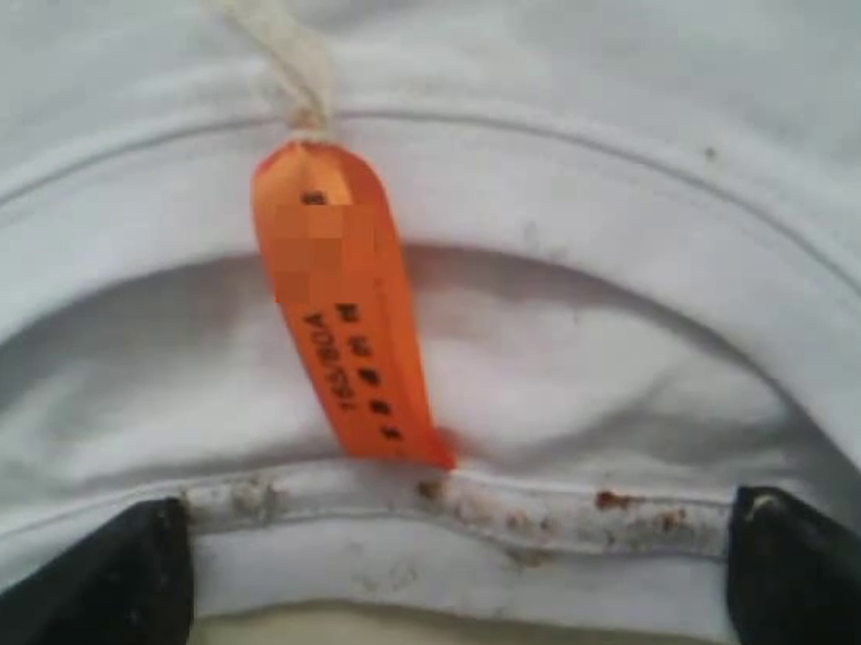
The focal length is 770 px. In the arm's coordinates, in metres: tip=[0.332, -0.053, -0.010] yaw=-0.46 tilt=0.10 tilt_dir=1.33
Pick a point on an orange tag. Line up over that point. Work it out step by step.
Orange tag: pixel (327, 232)
Going straight down, the gripper lands at: (459, 540)
Offset right in the image ≈ -0.017 m
Offset up in the image ≈ 0.051 m
Image right, in the arm's axes = (cos(yaw), sin(yaw)) = (cos(-0.46), sin(-0.46)) = (0.896, -0.444)
Image up, in the arm's axes = (-sin(yaw), cos(yaw)) = (0.444, 0.896)
Move = offset right * image right + offset up * image up = -0.017 * (0.896, -0.444) + 0.051 * (0.444, 0.896) = (0.007, 0.053) m
Target = tip + move = (0.332, -0.053) + (0.007, 0.053) = (0.339, 0.000) m
Distance to move = sqrt(0.007^2 + 0.053^2) = 0.053 m
Already lined up (within 0.02 m)? 0.053 >= 0.02, so no
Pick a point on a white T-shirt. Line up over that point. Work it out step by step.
White T-shirt: pixel (674, 208)
Going straight down, the gripper lands at: (459, 540)
Offset right in the image ≈ 0.029 m
Offset up in the image ≈ 0.052 m
Image right, in the arm's axes = (cos(yaw), sin(yaw)) = (cos(-0.46), sin(-0.46)) = (0.896, -0.444)
Image up, in the arm's axes = (-sin(yaw), cos(yaw)) = (0.444, 0.896)
Move = offset right * image right + offset up * image up = 0.029 * (0.896, -0.444) + 0.052 * (0.444, 0.896) = (0.049, 0.034) m
Target = tip + move = (0.332, -0.053) + (0.049, 0.034) = (0.381, -0.019) m
Distance to move = sqrt(0.049^2 + 0.034^2) = 0.060 m
Already lined up (within 0.02 m)? 0.060 >= 0.02, so no
